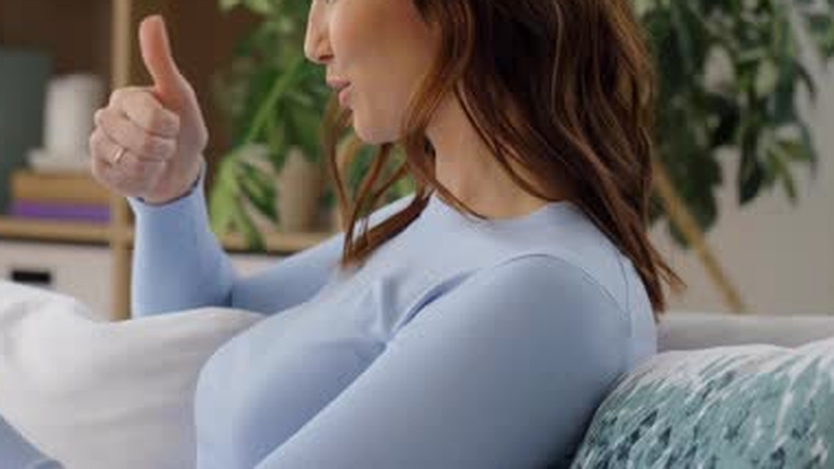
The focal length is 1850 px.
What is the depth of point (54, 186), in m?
3.01
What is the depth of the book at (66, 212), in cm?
299.2
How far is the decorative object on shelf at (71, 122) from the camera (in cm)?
303.9
